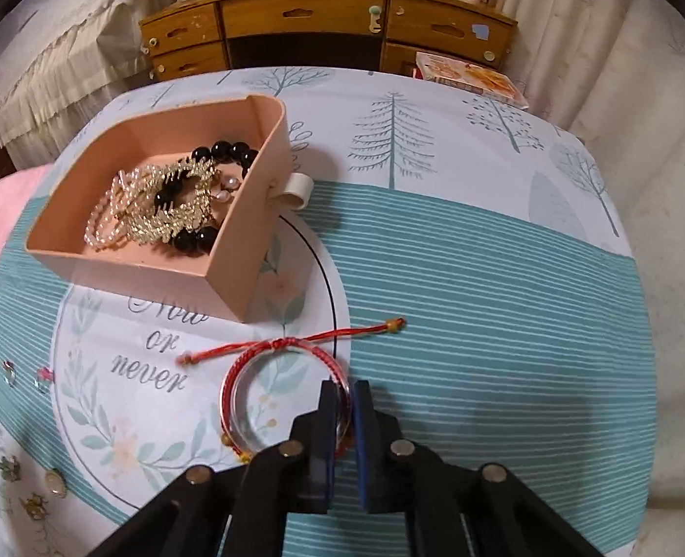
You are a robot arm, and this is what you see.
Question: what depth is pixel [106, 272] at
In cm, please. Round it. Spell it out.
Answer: Twelve centimetres.

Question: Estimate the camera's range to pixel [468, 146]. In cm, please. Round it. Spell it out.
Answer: Twenty-two centimetres.

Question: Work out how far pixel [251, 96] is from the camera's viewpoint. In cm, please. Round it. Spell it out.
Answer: Sixteen centimetres.

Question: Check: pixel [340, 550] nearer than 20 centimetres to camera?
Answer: Yes.

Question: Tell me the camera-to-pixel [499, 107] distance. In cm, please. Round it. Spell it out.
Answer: Twenty-six centimetres.

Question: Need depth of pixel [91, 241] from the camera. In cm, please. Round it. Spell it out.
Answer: Sixteen centimetres.

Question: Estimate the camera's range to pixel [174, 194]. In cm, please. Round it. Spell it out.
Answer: Seventeen centimetres.

